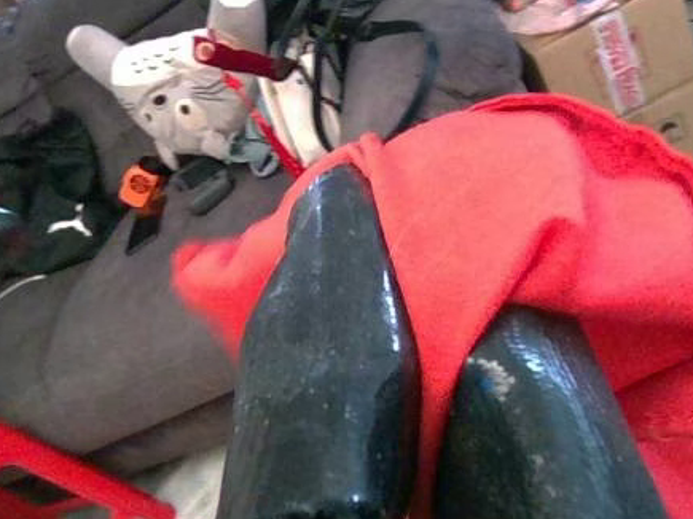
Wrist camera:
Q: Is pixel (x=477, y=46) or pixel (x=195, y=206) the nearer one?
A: Pixel (x=477, y=46).
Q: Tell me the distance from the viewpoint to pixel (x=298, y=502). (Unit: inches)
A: 2.4 in.
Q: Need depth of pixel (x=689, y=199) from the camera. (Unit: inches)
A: 3.1 in.
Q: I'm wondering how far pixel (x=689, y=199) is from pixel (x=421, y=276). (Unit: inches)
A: 1.6 in.
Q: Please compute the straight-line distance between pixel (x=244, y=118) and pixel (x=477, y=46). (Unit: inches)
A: 19.3 in.
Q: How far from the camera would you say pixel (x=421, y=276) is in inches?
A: 2.4 in.
